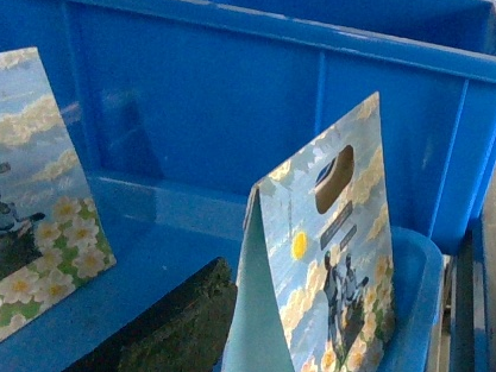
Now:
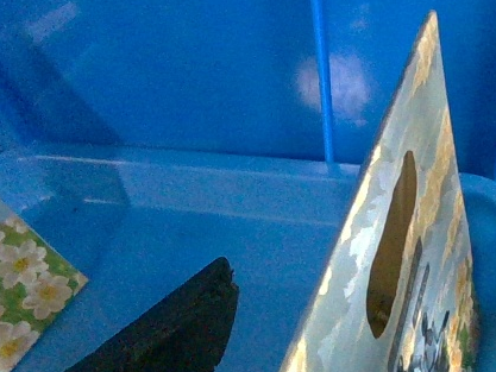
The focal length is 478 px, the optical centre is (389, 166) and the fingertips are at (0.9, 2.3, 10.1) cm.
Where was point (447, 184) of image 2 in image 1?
[376, 191]
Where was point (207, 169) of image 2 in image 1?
[222, 201]
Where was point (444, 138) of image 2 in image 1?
[376, 161]
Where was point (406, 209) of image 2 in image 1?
[345, 175]
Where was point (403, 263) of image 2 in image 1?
[339, 198]
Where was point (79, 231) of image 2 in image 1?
[114, 233]
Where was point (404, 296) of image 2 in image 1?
[335, 217]
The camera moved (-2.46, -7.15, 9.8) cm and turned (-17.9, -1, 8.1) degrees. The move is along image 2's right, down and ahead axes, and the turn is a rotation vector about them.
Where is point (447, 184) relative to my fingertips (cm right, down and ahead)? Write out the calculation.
Same point in image 1: (376, 191)
Lens distortion: small
With the camera's turn undone = (376, 191) rotated by (17.9, 1, -8.1) degrees = (377, 40)
Shift in y = 40 − 184 = -144 px
Pixels from centre = 40 − 166 = -126 px
Depth = (focal length × move down − pixels from centre × move ahead) ÷ shift = (478 × (-7.15) − (-126) × 9.8) ÷ (-144) = (-3417.7 − (-1234.8)) ÷ (-144) = -2182.9 ÷ (-144) = 15.2 cm
Right of the camera = (x − centre x) × depth ÷ focal length = (447 − 389) × 15.2 ÷ 478 = 1.8 cm
Down from the camera = (y − centre y) × depth ÷ focal length = (184 − 166) × 15.2 ÷ 478 = 0.6 cm
From the fingertips = (right, down, depth) − fingertips = (1.8, 0.6, 15.2) − (0.9, 2.3, 10.1) = (0.9, -1.7, 5.1) cm
Would the fingertips close on that exact spot? no
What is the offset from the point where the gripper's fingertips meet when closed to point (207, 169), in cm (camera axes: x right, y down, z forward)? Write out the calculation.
Same point in image 1: (222, 201)
Lens distortion: small
With the camera's turn undone = (222, 201) rotated by (17.9, 1, -8.1) degrees = (224, 74)
Shift in y = 74 − 169 = -95 px
Pixels from centre = 74 − 166 = -92 px
Depth = (focal length × move down − pixels from centre × move ahead) ÷ shift = (478 × (-7.15) − (-92) × 9.8) ÷ (-95) = (-3417.7 − (-901.6)) ÷ (-95) = -2516.1 ÷ (-95) = 26.5 cm
Right of the camera = (x − centre x) × depth ÷ focal length = (207 − 389) × 26.5 ÷ 478 = -10.1 cm
Down from the camera = (y − centre y) × depth ÷ focal length = (169 − 166) × 26.5 ÷ 478 = 0.2 cm
From the fingertips = (right, down, depth) − fingertips = (-10.1, 0.2, 26.5) − (0.9, 2.3, 10.1) = (-11.0, -2.1, 16.4) cm
Would the fingertips close on that exact spot? no
